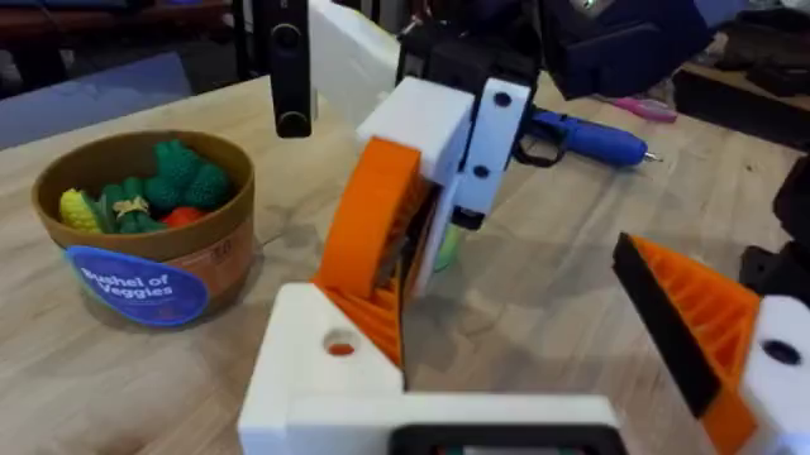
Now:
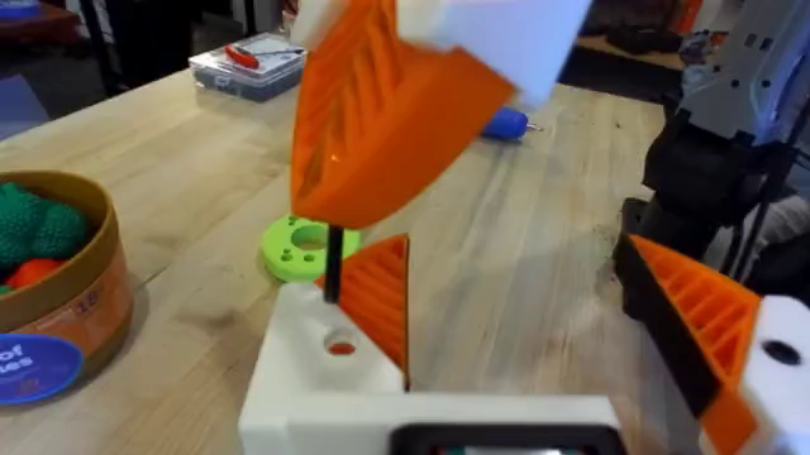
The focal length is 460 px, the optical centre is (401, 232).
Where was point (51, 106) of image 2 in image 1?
[194, 82]
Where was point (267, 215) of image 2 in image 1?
hidden
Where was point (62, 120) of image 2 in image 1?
[212, 93]
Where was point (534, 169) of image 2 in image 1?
[647, 200]
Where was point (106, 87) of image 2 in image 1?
[238, 72]
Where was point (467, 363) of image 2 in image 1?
[550, 378]
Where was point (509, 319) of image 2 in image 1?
[599, 344]
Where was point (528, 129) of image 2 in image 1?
[646, 158]
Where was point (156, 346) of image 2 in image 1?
[265, 302]
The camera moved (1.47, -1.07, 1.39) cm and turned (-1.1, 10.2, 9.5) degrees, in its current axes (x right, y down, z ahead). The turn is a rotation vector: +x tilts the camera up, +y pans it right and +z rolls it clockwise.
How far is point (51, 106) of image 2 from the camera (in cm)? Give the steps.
Match in image 1: (194, 82)
Lens distortion: small
With the camera's turn undone = (194, 82) rotated by (1.1, -10.2, -9.5) degrees = (58, 103)
Disparity in x = 58 - 51 = 7 px, too small to triangulate
Depth ~ 243.8 cm
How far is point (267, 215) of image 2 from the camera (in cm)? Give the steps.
Match in image 1: hidden, so can't triangulate
Depth ~ 47.1 cm
